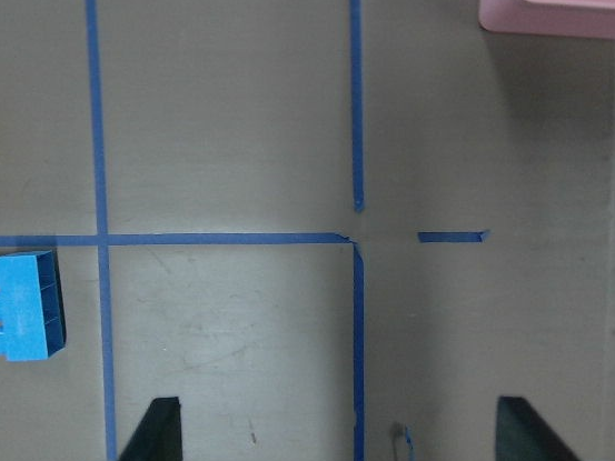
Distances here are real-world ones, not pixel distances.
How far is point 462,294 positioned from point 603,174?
0.173m

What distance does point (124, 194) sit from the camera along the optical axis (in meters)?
0.480

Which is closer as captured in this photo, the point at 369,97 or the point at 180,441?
the point at 180,441

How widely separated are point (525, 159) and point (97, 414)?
476 mm

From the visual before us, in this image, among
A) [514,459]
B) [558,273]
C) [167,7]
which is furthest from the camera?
[558,273]

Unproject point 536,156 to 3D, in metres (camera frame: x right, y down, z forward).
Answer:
(0.214, -0.070, 0.482)

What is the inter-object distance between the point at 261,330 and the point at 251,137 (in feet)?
0.602

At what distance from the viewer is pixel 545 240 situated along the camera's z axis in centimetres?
49.0

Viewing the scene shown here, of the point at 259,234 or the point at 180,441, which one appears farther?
the point at 259,234

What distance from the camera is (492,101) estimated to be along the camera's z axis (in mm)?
476

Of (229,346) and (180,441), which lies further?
(229,346)

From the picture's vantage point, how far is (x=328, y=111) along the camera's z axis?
475 mm

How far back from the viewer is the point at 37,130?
18.62 inches

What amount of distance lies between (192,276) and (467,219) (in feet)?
0.868

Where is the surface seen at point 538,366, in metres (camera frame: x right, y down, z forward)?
(0.223, 0.131, 0.502)

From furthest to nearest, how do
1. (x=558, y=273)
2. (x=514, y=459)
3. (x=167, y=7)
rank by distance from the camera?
(x=558, y=273), (x=167, y=7), (x=514, y=459)

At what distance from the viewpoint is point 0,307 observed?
1.531ft

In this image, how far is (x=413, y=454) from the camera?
50.9cm

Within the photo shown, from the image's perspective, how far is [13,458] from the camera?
1.655 ft

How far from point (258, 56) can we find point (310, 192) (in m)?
0.134

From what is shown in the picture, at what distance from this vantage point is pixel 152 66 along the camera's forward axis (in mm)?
469

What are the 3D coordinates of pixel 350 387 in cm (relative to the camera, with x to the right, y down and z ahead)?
(4.2, 15.1, 50.2)

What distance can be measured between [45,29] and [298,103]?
241mm
